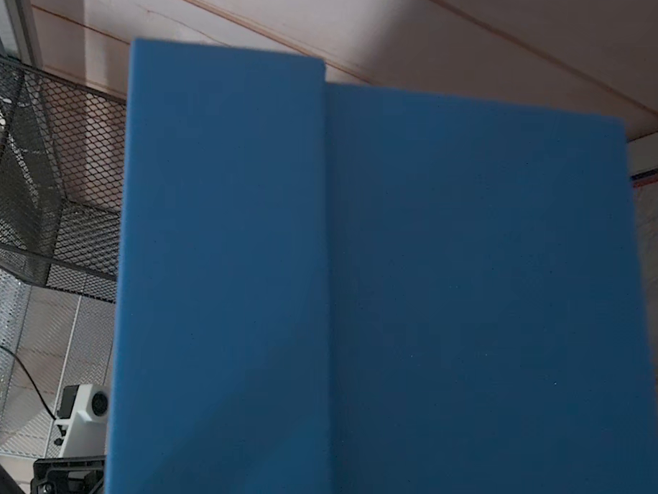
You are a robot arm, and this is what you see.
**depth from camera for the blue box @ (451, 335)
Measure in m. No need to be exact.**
About 0.11 m from the camera.

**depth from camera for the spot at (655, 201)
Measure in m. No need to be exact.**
About 0.31 m from the camera.

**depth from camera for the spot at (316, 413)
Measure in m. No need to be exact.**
About 0.08 m from the camera.

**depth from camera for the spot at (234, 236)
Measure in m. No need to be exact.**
About 0.09 m from the camera.

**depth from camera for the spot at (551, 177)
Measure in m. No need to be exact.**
About 0.12 m from the camera.

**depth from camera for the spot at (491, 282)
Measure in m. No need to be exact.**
About 0.11 m from the camera.

